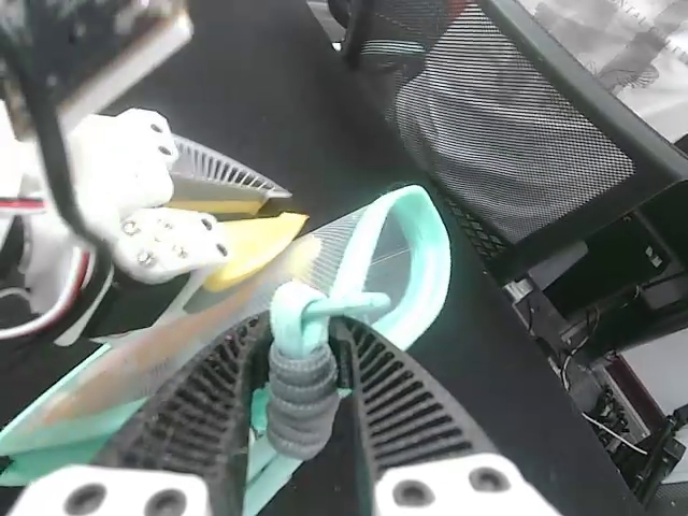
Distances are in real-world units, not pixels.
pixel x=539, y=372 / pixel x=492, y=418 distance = 3.4 in.
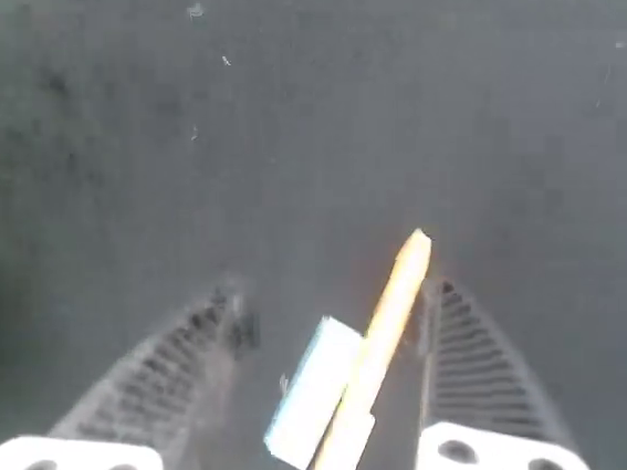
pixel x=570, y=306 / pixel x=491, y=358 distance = 7.2 in.
